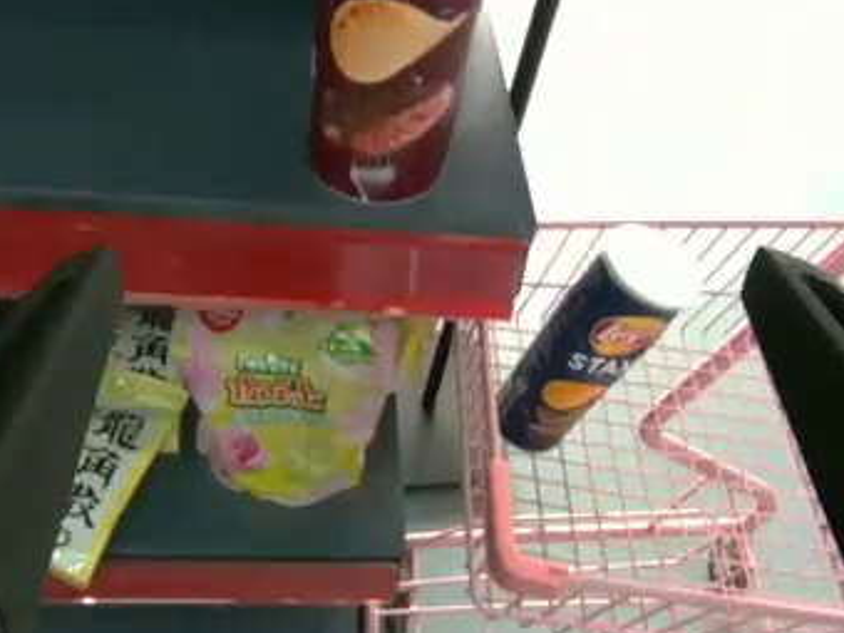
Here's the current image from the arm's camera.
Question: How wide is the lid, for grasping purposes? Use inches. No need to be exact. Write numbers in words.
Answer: Three inches

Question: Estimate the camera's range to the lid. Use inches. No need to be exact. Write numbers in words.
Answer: Twenty-one inches

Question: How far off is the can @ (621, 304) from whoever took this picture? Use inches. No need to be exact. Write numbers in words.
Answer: Twenty inches

